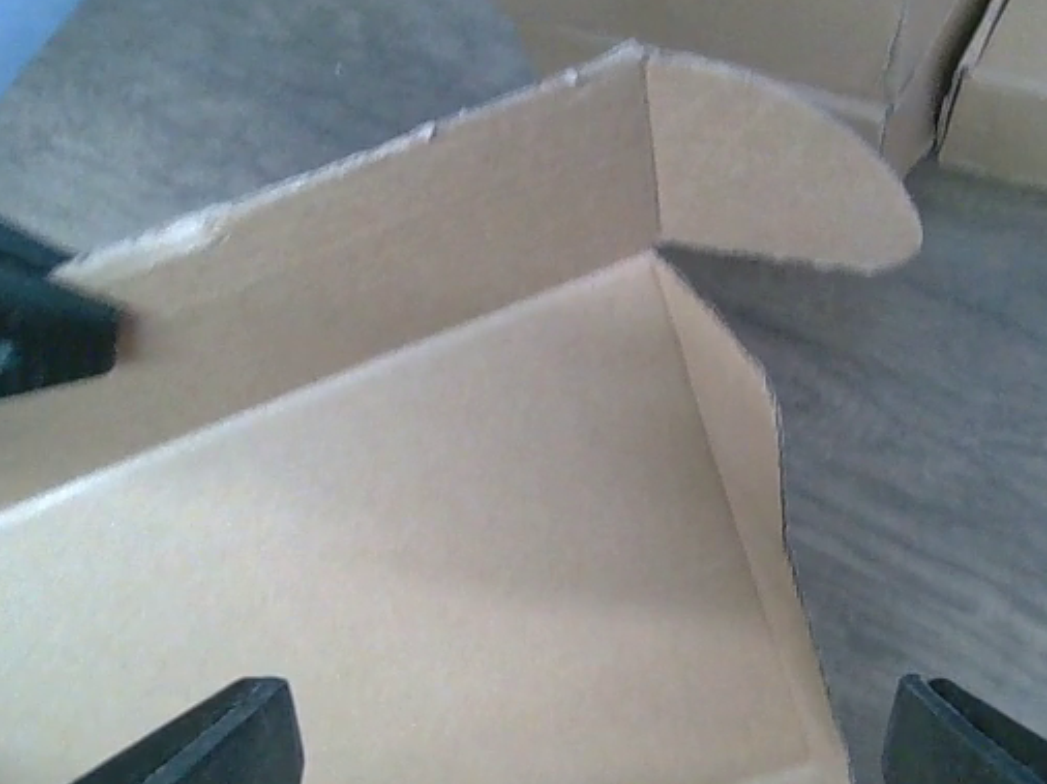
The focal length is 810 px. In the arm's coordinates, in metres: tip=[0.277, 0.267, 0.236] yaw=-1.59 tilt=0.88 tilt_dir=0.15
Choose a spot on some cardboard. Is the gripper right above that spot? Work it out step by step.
Cardboard: pixel (425, 456)
Going straight down, the gripper lands at: (707, 769)
Gap right in the picture ≈ -0.057 m
Gap up in the picture ≈ 0.069 m
Picture right, in the arm's axes = (cos(yaw), sin(yaw)) = (cos(-1.59), sin(-1.59)) = (-0.019, -1.000)
Picture up, in the arm's axes = (-sin(yaw), cos(yaw)) = (1.000, -0.019)
Move = gap right × picture right + gap up × picture up = -0.057 × (-0.019, -1.000) + 0.069 × (1.000, -0.019) = (0.070, 0.056) m
New position = tip + move = (0.277, 0.267) + (0.070, 0.056) = (0.347, 0.323) m
Length of the move = √(0.070² + 0.056²) = 0.090 m
Lined up (within 0.02 m)? 0.090 ≥ 0.02, so no
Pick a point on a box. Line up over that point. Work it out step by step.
Box: pixel (857, 21)
Going straight down, the gripper lands at: (707, 769)
Gap right in the picture ≈ 0.071 m
Gap up in the picture ≈ 0.241 m
Picture right, in the arm's axes = (cos(yaw), sin(yaw)) = (cos(-1.59), sin(-1.59)) = (-0.019, -1.000)
Picture up, in the arm's axes = (-sin(yaw), cos(yaw)) = (1.000, -0.019)
Move = gap right × picture right + gap up × picture up = 0.071 × (-0.019, -1.000) + 0.241 × (1.000, -0.019) = (0.240, -0.076) m
New position = tip + move = (0.277, 0.267) + (0.240, -0.076) = (0.517, 0.191) m
Length of the move = √(0.240² + (-0.076)²) = 0.252 m
Lined up already (within 0.02 m)? 0.252 ≥ 0.02, so no
